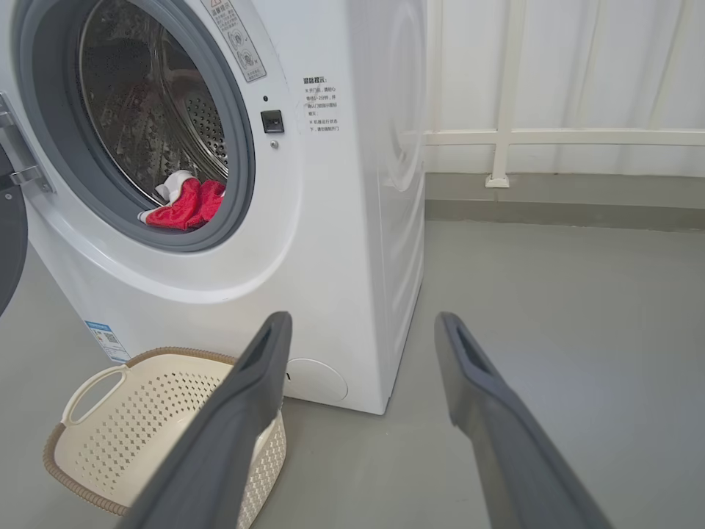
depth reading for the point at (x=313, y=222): 382mm
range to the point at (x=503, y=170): 1047mm
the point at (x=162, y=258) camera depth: 523mm
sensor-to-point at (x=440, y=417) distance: 559mm
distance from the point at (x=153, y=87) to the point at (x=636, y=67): 1119mm
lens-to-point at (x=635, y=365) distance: 601mm
